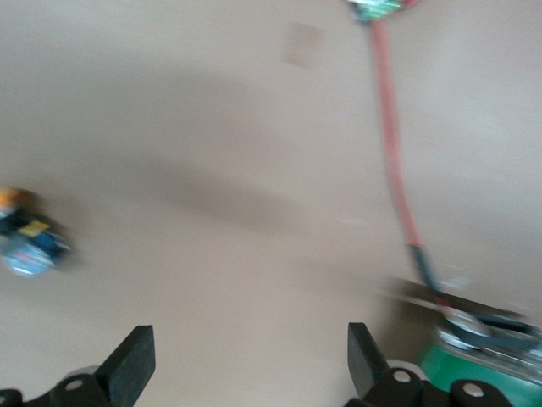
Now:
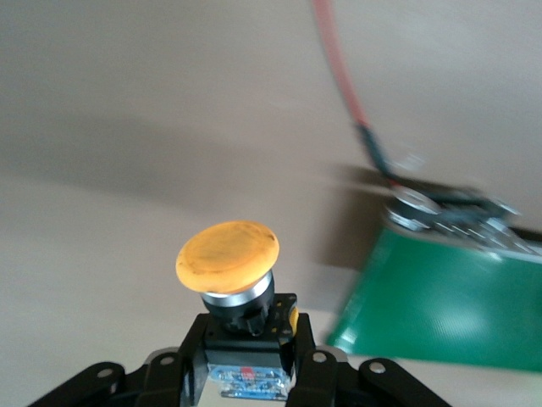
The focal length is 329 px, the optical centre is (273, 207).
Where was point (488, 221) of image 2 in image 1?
[533, 350]
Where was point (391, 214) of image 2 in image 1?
[440, 332]
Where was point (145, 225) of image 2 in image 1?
[207, 308]
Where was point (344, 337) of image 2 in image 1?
out of view
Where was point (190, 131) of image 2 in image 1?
[267, 233]
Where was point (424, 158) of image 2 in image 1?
[469, 279]
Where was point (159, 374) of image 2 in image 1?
on the gripper
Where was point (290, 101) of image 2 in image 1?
[356, 219]
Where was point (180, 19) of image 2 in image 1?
[279, 150]
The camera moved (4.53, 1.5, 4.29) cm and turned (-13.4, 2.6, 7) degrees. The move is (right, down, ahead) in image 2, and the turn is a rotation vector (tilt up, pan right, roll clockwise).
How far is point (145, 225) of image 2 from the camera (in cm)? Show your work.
Same point in image 1: (207, 308)
Lens distortion: small
With the camera's turn undone = (207, 308) rotated by (13.4, -2.6, -7) degrees = (202, 237)
Shift in x = 202 - 145 = 57 px
Pixels from centre = 202 - 273 = -71 px
Depth = (focal length · move right - pixels from centre · move ahead) / shift = (329 · 4.53 - (-71) · 4.29) / 57 = (1490.37 - (-304.59)) / 57 = 1794.96 / 57 = 31.5 cm
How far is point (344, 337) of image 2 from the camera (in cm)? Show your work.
Same point in image 1: out of view, so can't triangulate
Depth by eye ≈ 31.2 cm
